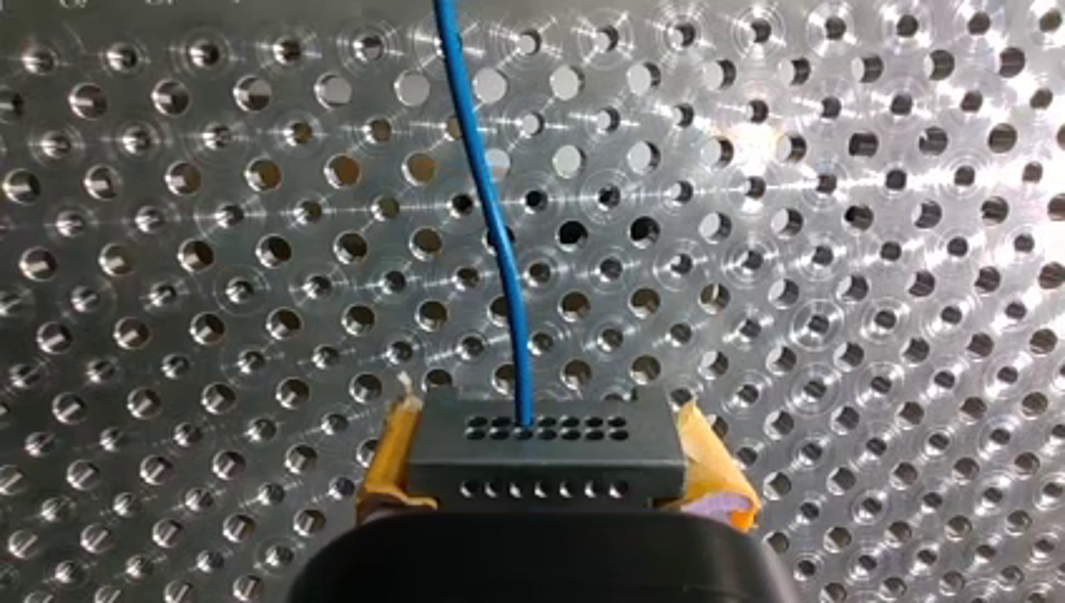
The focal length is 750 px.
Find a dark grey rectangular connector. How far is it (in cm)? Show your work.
Position in the image: (596, 456)
Endpoints: (413, 448), (679, 448)
Size in the image = 679 - 413 = 266 px
Actual size: about 4.3 cm
Depth = focal length * actual size / size in the image = 750 * 4.3 / 266 = 12.1 cm
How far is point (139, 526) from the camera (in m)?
0.219
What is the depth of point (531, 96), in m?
0.197
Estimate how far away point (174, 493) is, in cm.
21.7
